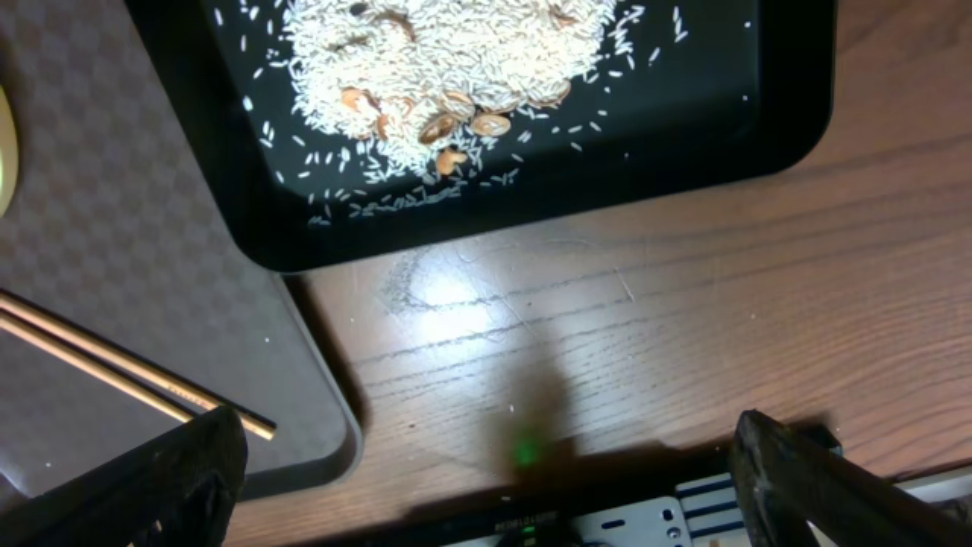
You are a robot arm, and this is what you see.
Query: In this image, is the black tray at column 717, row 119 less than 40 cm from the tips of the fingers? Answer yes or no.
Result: Yes
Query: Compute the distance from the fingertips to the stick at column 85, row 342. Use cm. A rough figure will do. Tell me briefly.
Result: Around 33 cm to the stick at column 85, row 342.
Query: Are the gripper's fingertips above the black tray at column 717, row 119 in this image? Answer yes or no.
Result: No.
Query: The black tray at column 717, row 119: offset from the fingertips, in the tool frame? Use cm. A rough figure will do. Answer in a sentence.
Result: Go 11 cm right, 4 cm up and 18 cm forward.
